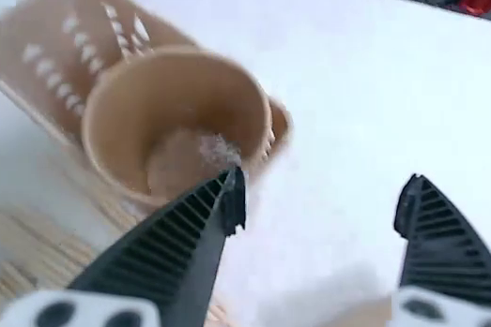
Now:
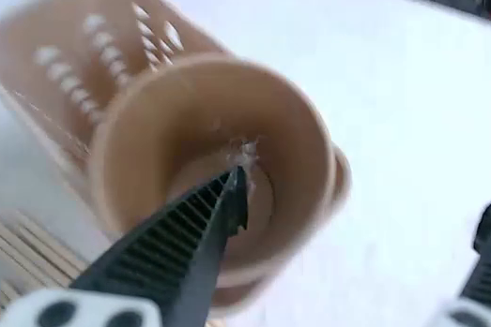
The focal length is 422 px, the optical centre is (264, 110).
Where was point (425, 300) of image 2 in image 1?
hidden
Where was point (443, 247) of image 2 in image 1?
hidden
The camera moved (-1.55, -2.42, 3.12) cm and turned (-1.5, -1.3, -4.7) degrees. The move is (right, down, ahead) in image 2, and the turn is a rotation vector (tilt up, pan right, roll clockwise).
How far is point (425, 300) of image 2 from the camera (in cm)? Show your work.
Same point in image 1: hidden, so can't triangulate
Depth by eye ≈ 29.8 cm
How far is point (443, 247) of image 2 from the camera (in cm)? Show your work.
Same point in image 1: hidden, so can't triangulate
Depth by eye ≈ 31.2 cm
